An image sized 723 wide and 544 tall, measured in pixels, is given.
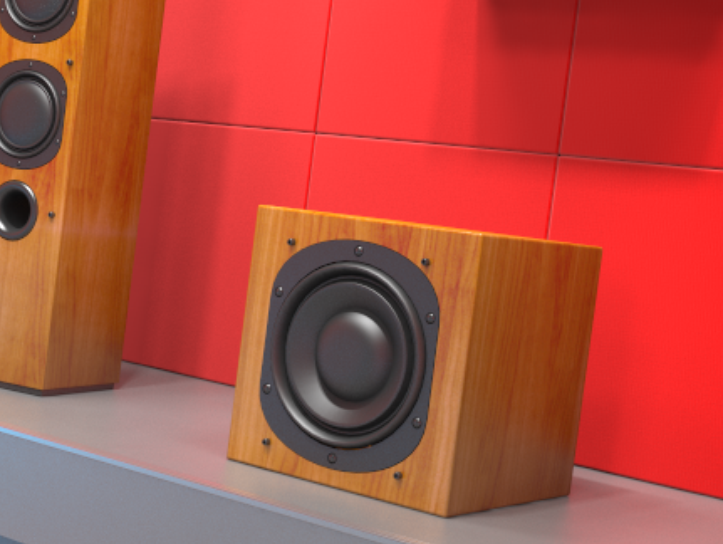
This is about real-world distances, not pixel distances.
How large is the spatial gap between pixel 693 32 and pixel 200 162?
1.02 m

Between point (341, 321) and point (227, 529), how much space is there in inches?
12.6

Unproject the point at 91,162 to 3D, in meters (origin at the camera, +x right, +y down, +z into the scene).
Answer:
(-0.45, -0.18, 2.45)

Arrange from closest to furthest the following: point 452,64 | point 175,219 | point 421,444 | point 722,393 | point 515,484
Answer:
point 421,444 < point 515,484 < point 722,393 < point 452,64 < point 175,219

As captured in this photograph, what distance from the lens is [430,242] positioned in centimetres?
191

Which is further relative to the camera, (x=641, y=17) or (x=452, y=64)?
(x=452, y=64)

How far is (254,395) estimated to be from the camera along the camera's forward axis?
81.0 inches

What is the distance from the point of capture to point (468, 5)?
2.60 m

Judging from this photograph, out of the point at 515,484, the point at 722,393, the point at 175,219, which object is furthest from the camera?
the point at 175,219

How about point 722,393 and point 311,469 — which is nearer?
point 311,469

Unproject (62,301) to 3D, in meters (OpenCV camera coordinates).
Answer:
(-0.49, 0.05, 2.43)

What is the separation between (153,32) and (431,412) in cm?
100

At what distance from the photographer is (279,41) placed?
2.83 meters

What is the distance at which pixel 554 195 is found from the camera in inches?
98.3

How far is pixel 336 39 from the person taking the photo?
276 cm

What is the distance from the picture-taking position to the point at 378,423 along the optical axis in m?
1.95

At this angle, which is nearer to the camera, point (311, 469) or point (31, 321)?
point (311, 469)

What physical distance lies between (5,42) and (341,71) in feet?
2.08

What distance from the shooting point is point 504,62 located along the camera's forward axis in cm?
256

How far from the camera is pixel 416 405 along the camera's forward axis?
1.91 meters

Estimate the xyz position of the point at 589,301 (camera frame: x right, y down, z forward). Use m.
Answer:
(0.32, 0.04, 2.14)

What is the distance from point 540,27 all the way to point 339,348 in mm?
816

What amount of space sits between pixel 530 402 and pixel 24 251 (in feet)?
2.96
